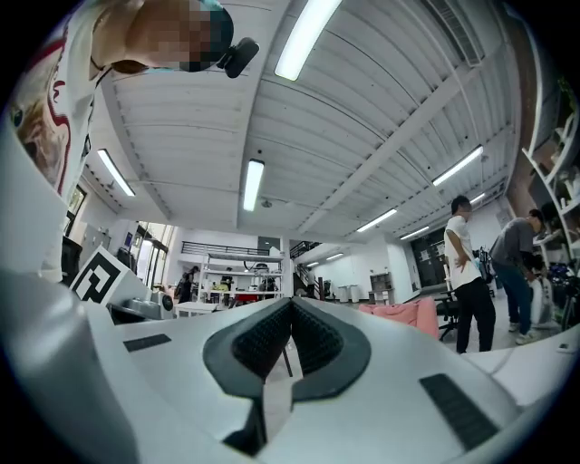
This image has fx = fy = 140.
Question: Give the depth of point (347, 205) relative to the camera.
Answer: Around 330.6 centimetres.

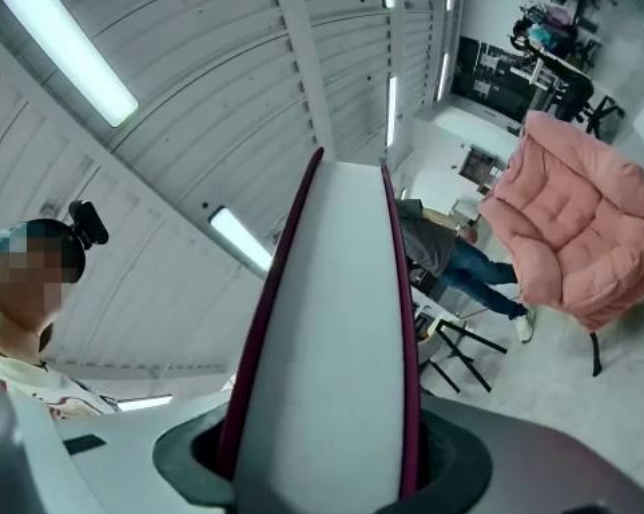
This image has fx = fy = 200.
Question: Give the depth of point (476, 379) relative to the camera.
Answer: Around 134.1 centimetres.

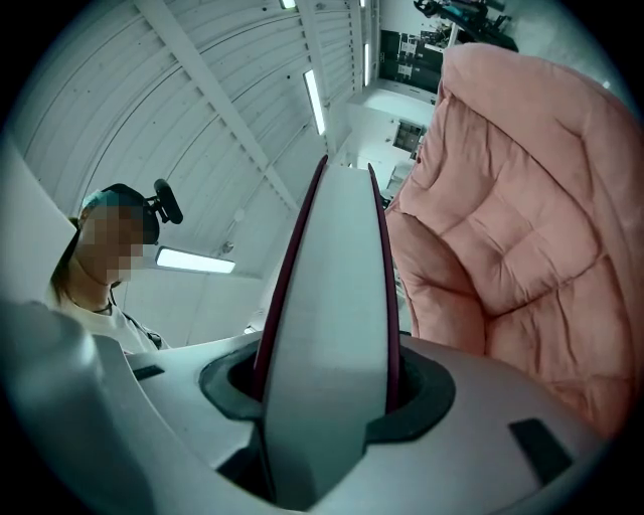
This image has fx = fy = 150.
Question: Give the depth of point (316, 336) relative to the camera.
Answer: Around 7.4 centimetres.

